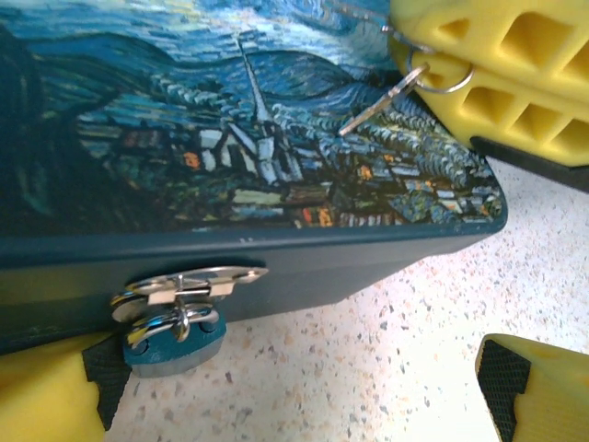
The lateral and vertical move bringing the gripper in line with the key at (377, 106) is 1.8 centimetres right and 5.8 centimetres up.
Lining up the fingers on the padlock at (170, 339) means moving them 3.1 centimetres left and 0.8 centimetres up.
